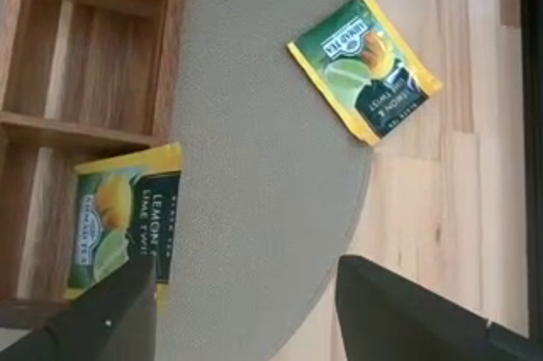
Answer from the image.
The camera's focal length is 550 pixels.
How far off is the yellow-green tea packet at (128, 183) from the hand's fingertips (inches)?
About 5.2 inches.

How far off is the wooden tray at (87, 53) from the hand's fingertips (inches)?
About 8.0 inches.

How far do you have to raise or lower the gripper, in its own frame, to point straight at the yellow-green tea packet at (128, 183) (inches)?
Down by 1.1 inches.

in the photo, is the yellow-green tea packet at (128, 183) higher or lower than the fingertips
Higher.

